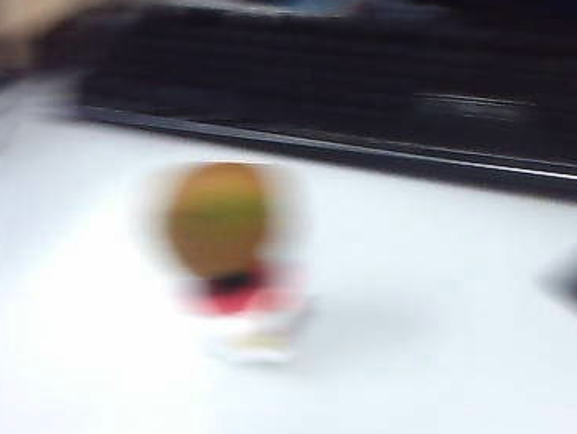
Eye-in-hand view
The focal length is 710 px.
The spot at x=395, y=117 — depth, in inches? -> 19.1 in
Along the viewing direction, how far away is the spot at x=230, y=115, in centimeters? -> 52.1 cm
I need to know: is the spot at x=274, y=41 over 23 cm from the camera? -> yes
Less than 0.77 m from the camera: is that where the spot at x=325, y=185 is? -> yes
